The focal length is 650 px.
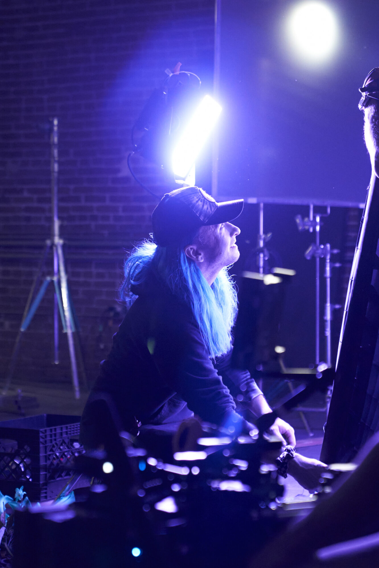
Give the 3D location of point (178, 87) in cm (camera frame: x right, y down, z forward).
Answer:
(-5, -89, 295)

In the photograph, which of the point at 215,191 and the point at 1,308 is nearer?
the point at 215,191

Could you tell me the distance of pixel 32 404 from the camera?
4.30m

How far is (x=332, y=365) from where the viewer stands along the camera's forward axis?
401cm

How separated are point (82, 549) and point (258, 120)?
298 centimetres

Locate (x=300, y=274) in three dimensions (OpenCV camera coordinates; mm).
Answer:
(816, -71, 4754)

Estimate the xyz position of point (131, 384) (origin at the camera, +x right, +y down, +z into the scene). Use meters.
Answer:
(-0.15, 0.26, 1.65)

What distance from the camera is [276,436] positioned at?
1191mm

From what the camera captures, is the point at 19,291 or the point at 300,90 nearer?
the point at 300,90

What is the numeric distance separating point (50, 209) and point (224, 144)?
2555mm

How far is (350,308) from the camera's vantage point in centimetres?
162

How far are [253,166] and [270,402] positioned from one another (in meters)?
1.25

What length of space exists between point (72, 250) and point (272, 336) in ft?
15.6

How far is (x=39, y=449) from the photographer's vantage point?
231 centimetres

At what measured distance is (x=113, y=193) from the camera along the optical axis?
17.3ft

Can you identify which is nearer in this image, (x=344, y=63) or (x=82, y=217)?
(x=344, y=63)

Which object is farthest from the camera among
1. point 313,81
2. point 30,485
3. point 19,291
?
point 19,291

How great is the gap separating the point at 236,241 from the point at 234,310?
2.73 meters

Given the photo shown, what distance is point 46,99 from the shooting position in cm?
546

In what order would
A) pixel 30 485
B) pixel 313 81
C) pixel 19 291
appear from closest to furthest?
pixel 30 485 < pixel 313 81 < pixel 19 291

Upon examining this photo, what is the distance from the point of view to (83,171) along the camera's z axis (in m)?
5.37

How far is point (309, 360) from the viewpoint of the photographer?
4.75 meters

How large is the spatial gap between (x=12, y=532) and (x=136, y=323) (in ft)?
3.36
